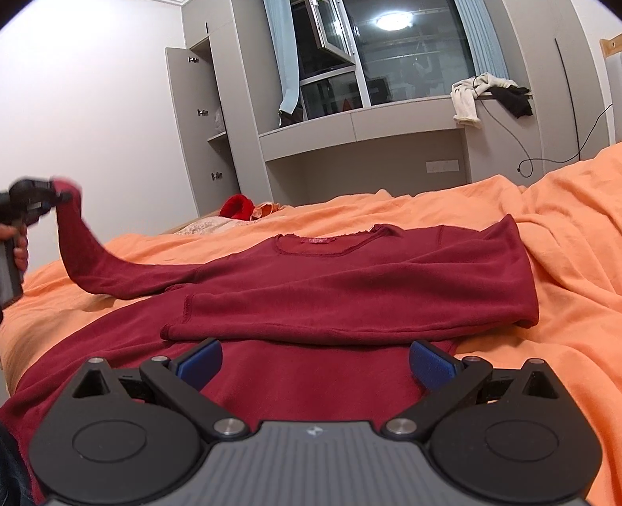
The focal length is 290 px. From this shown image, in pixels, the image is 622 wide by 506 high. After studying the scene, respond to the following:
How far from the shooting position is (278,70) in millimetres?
2196

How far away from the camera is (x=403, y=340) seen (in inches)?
7.88

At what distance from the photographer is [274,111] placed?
216.5cm

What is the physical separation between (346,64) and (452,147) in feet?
3.815

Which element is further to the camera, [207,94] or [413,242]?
[207,94]

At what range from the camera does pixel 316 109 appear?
2.507m

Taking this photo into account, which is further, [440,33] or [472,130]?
[440,33]

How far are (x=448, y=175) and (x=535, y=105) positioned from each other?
93.7 cm

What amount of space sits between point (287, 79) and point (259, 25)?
0.641m

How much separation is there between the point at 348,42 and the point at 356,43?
0.629 feet

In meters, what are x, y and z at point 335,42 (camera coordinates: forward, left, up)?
(1.930, -0.191, 1.718)

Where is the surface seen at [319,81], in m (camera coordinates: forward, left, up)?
(2.368, -0.072, 1.580)

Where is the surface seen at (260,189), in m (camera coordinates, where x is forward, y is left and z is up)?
(2.167, 0.383, 0.482)

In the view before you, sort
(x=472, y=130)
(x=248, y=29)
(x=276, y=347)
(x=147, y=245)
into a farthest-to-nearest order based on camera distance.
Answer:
(x=248, y=29) > (x=472, y=130) > (x=147, y=245) > (x=276, y=347)

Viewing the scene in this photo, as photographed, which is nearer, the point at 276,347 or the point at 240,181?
the point at 276,347

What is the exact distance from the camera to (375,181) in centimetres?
230.4

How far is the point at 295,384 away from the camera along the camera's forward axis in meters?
0.178

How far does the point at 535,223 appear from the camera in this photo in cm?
27.7

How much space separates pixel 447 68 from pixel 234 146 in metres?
1.944

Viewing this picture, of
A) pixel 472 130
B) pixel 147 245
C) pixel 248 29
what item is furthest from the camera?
pixel 248 29

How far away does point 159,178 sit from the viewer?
6.253 ft

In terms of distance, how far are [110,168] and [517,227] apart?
2096mm

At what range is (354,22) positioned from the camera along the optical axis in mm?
2101
